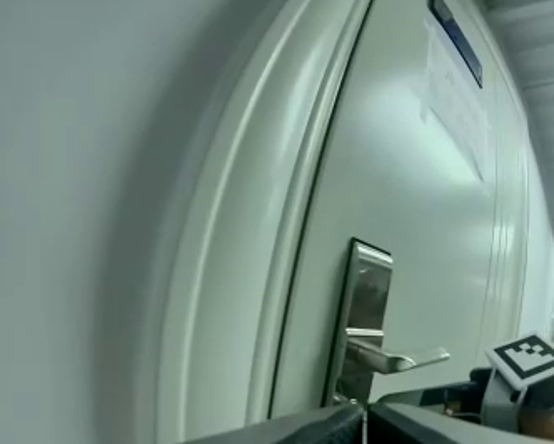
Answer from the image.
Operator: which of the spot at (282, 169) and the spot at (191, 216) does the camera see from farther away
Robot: spot at (282, 169)
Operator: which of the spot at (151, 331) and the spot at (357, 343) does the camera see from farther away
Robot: spot at (357, 343)
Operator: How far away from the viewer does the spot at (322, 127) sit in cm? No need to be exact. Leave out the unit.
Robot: 27
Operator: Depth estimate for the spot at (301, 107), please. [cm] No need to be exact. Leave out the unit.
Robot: 25
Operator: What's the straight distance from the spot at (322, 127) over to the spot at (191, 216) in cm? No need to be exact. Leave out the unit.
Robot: 17
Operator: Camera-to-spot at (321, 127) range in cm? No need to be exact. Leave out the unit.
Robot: 27
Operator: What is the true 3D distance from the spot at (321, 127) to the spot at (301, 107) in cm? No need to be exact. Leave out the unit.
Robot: 3
